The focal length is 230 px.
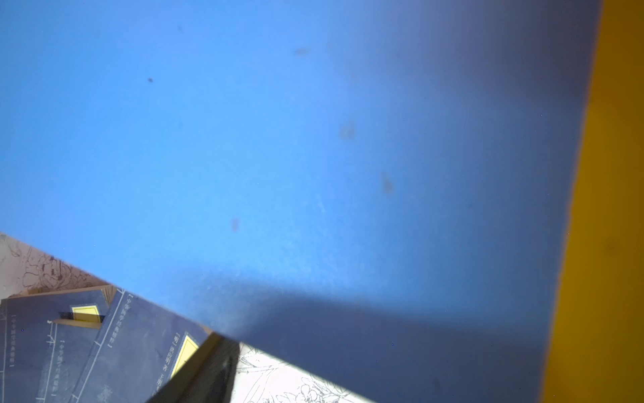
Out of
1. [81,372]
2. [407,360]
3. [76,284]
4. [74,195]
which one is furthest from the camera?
[76,284]

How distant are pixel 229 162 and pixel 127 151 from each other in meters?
0.039

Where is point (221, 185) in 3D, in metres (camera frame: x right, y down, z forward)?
(-0.026, -0.003, 0.062)

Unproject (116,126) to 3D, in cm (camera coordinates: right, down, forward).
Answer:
(-6.6, -2.2, 7.5)

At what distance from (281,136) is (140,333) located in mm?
249

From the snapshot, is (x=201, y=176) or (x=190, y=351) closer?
(x=201, y=176)

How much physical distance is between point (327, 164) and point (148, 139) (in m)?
0.057

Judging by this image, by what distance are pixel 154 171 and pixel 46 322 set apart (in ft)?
1.033

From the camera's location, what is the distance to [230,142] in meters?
0.061

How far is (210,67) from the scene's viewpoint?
6.3cm

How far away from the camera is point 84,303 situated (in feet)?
0.769

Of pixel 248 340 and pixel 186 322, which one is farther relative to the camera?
pixel 186 322

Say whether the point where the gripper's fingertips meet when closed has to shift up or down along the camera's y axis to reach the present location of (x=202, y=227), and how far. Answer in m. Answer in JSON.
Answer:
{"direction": "up", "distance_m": 0.042}

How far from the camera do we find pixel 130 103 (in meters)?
0.072

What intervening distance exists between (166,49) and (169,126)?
21 mm

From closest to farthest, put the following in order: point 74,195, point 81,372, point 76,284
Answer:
point 74,195 → point 81,372 → point 76,284

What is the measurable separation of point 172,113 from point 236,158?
0.99 inches

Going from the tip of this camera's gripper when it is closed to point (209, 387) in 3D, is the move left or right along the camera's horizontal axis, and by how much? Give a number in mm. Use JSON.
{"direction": "left", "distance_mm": 32}

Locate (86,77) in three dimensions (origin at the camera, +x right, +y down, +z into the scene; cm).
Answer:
(-8.0, -3.9, 7.9)

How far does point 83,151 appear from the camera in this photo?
0.259 feet

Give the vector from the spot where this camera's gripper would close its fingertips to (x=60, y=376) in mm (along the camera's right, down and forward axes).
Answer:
(-251, 116, 129)

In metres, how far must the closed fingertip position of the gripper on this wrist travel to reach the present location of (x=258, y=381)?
0.155

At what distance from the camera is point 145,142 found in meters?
0.071

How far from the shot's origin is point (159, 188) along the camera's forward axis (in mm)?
68

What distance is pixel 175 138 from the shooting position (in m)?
0.066

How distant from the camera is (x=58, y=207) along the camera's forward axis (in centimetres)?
8.2
